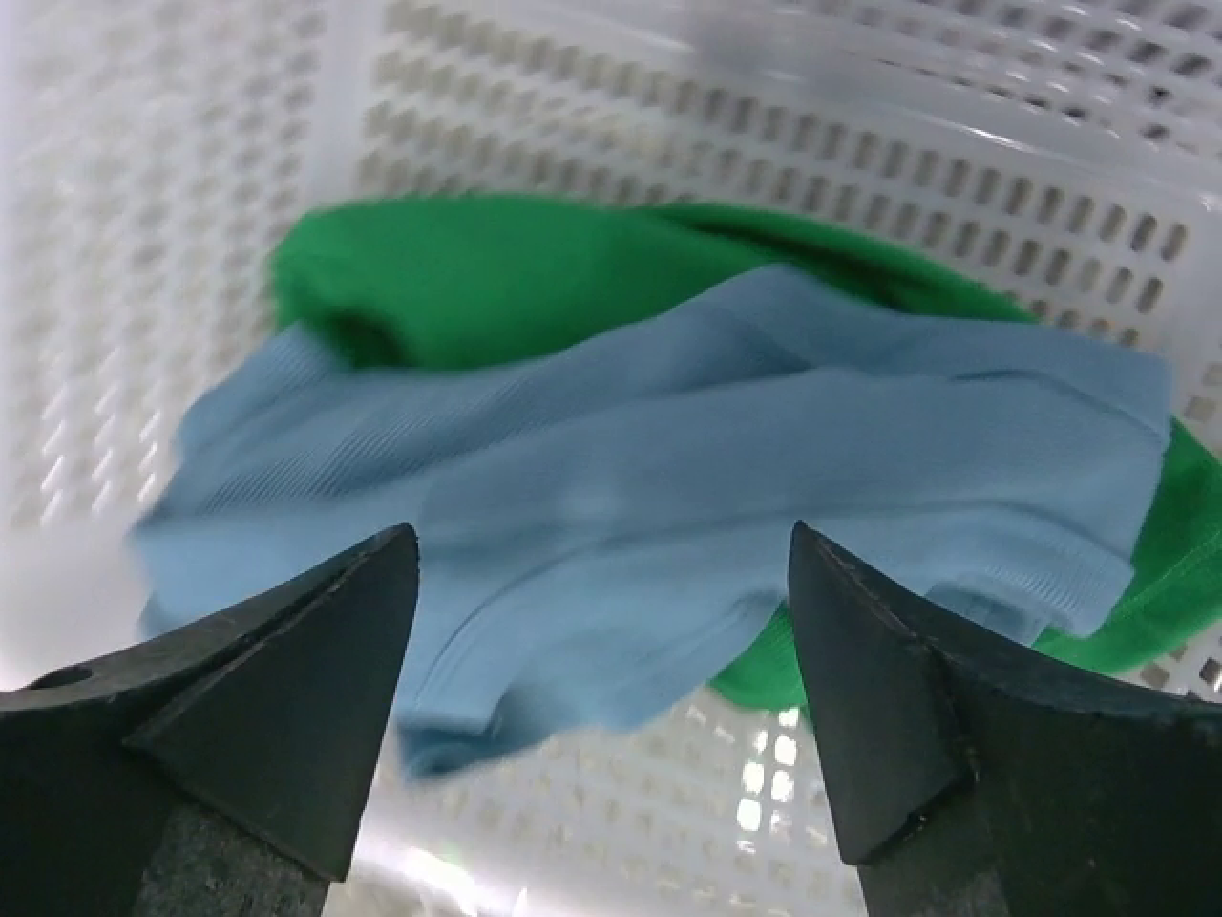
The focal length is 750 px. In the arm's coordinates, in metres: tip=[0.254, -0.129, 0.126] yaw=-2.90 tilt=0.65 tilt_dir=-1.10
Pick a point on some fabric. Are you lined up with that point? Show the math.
Fabric: at (604, 511)
Going straight down, the gripper lands at: (619, 513)
Offset right in the picture ≈ -0.004 m
Offset up in the picture ≈ 0.001 m
Picture right, in the arm's axes = (cos(yaw), sin(yaw)) = (cos(-2.90), sin(-2.90)) = (-0.971, -0.239)
Picture up, in the arm's axes = (-sin(yaw), cos(yaw)) = (0.239, -0.971)
Move = offset right × picture right + offset up × picture up = -0.004 × (-0.971, -0.239) + 0.001 × (0.239, -0.971) = (0.004, 0.000) m
New position = tip + move = (0.254, -0.129) + (0.004, 0.000) = (0.258, -0.129) m
Length of the move = √(0.004² + 0.000²) = 0.004 m
Lined up (within 0.02 m)? 0.004 < 0.02, so yes
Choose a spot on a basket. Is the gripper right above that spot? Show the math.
Basket: at (1028, 142)
Going straight down, the gripper lands at: (619, 513)
Offset right in the picture ≈ 0.103 m
Offset up in the picture ≈ 0.089 m
Picture right, in the arm's axes = (cos(yaw), sin(yaw)) = (cos(-2.90), sin(-2.90)) = (-0.971, -0.239)
Picture up, in the arm's axes = (-sin(yaw), cos(yaw)) = (0.239, -0.971)
Move = offset right × picture right + offset up × picture up = 0.103 × (-0.971, -0.239) + 0.089 × (0.239, -0.971) = (-0.079, -0.111) m
New position = tip + move = (0.254, -0.129) + (-0.079, -0.111) = (0.175, -0.240) m
Length of the move = √((-0.079)² + (-0.111)²) = 0.136 m
Lined up (within 0.02 m)? 0.136 ≥ 0.02, so no
